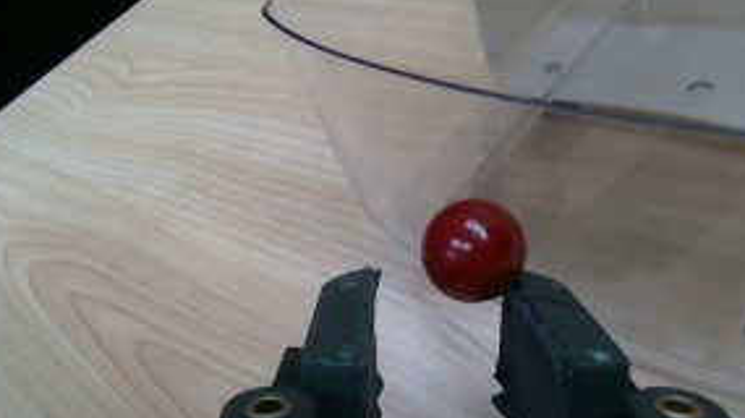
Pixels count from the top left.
the red ball located at column 474, row 239 distance from viewpoint: 8.8 cm.
the red ball located at column 474, row 239 measured width: 1.6 cm.
